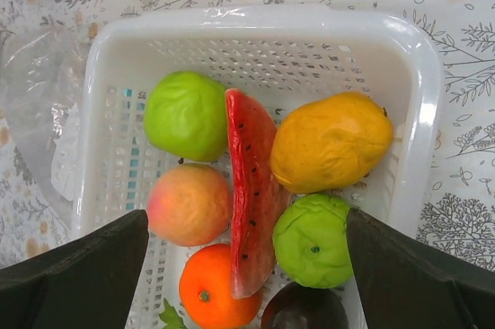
Q: On screen, relative to the green apple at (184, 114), is the watermelon slice up or down?
A: down
Q: Quick check: is the yellow mango more than 18 cm away from the fingertips on the gripper, as the crow flies? (yes/no)
A: no
Q: Which direction in the image should the green apple move to be in line with the gripper? Say right or left.
A: right
Q: For a robot that picked up the watermelon slice, which way would it carry it to reach the green apple, left or right in the frame?
A: left
